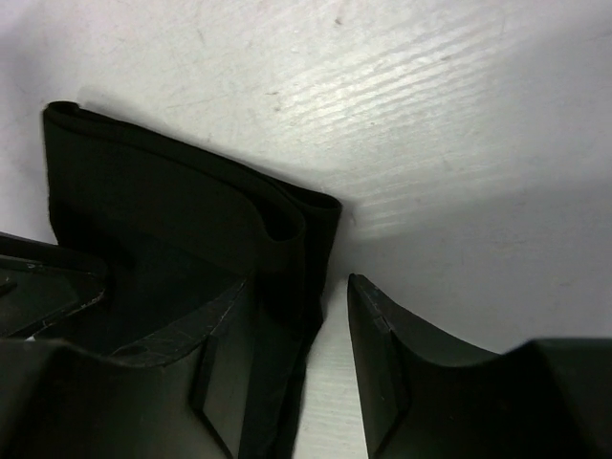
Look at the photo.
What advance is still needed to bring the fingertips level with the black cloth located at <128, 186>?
Roughly 48 millimetres ahead of the tips.
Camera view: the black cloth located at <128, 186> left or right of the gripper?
For the black cloth located at <128, 186>, it's left.
